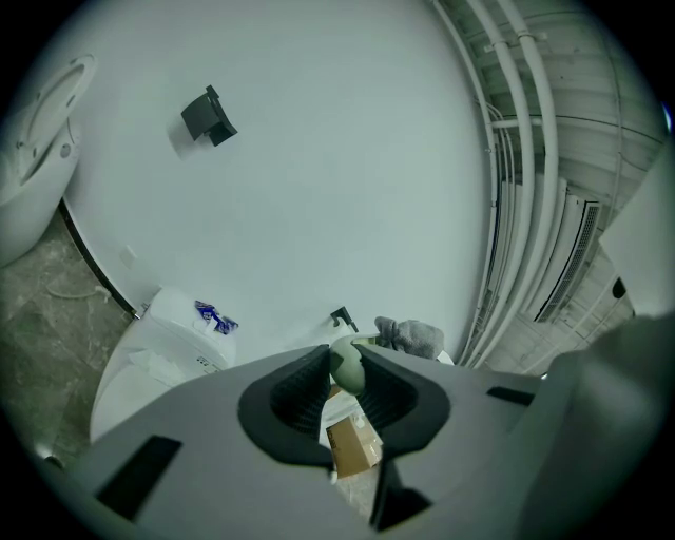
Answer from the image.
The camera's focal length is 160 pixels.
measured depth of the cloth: 18.0 cm
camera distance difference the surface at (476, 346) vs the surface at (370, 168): 124.0 cm
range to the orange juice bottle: not in the image
